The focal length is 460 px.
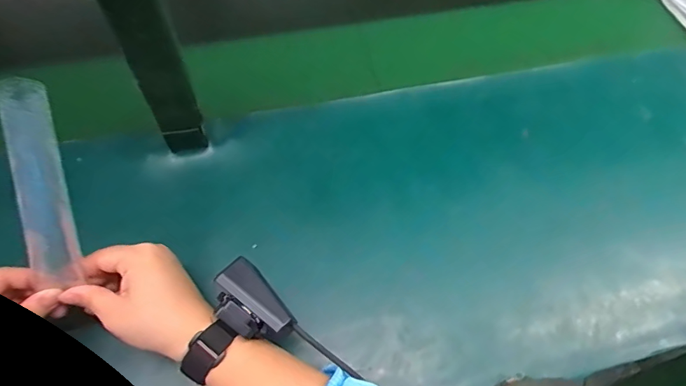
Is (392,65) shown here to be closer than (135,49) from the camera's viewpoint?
No

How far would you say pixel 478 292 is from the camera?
1.449ft

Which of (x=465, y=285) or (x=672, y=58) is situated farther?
(x=672, y=58)

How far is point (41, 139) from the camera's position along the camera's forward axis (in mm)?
270

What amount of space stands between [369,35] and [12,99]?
42.5 cm

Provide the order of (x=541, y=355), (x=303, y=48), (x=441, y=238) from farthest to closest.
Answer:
1. (x=303, y=48)
2. (x=441, y=238)
3. (x=541, y=355)

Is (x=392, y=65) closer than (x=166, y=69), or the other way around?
(x=166, y=69)

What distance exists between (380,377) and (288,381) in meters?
0.09

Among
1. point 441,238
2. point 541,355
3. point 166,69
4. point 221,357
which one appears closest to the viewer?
point 221,357

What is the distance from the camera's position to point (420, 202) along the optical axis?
48.1 centimetres

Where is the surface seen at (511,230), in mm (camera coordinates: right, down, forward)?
(172, 39, 470)

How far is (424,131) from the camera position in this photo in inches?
19.98

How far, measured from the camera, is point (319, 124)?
1.611ft

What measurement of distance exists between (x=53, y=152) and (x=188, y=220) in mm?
186

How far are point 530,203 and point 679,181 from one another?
0.605ft

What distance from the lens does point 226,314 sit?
334mm

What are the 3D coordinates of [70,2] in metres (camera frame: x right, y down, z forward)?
(-0.323, -0.225, 0.552)

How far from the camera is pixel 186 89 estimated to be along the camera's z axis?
0.40m

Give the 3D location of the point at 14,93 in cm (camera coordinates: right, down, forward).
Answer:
(-17.8, -5.4, 25.2)

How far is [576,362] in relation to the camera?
0.41m

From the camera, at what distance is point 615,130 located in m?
0.54

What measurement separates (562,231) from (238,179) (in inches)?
13.22

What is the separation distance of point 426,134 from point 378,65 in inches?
5.64
